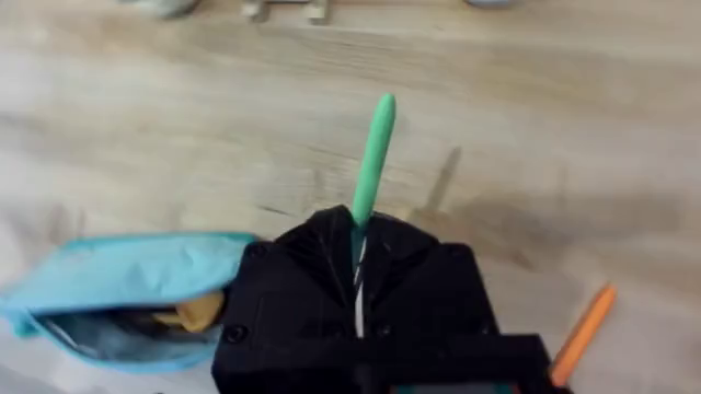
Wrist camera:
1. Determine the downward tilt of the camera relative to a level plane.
75°
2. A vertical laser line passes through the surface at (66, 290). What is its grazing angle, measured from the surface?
54°
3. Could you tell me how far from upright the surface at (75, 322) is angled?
12°
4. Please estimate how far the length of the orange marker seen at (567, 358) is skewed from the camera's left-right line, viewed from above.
58°
